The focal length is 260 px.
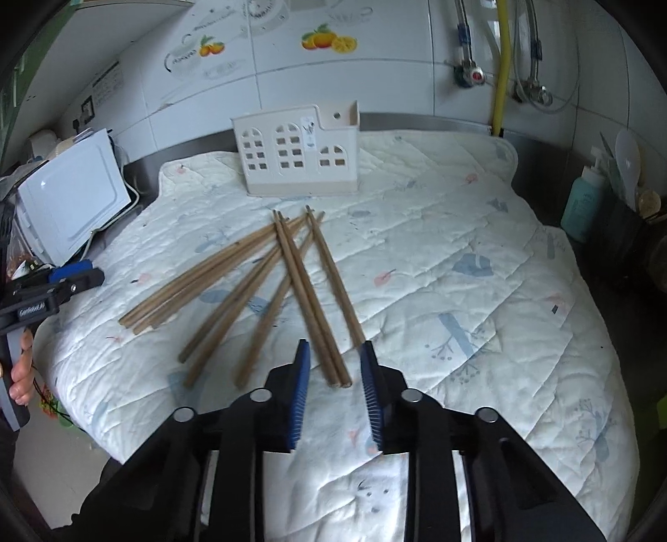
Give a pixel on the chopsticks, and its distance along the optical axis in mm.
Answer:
(292, 284), 235 mm

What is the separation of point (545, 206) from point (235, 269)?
529 mm

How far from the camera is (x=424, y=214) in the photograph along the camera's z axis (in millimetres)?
314

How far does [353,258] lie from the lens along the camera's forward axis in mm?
258

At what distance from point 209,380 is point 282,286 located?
0.345ft

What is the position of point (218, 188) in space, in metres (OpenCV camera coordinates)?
(-0.235, -0.196, 0.465)

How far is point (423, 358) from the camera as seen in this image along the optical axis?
0.548 feet

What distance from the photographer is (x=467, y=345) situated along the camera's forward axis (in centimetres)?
16.9

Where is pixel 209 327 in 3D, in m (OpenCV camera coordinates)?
(-0.107, 0.038, 0.203)

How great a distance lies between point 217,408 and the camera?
0.150 metres

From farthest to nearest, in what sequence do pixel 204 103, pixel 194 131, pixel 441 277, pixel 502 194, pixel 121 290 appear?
pixel 194 131 → pixel 204 103 → pixel 502 194 → pixel 121 290 → pixel 441 277

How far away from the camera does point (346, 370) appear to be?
0.163m

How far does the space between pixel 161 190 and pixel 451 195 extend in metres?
0.650

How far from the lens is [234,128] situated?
32.7cm

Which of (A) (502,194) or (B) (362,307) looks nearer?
(B) (362,307)

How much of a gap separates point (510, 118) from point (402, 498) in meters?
0.562

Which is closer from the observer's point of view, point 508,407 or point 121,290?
point 508,407

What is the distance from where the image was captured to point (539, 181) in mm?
362
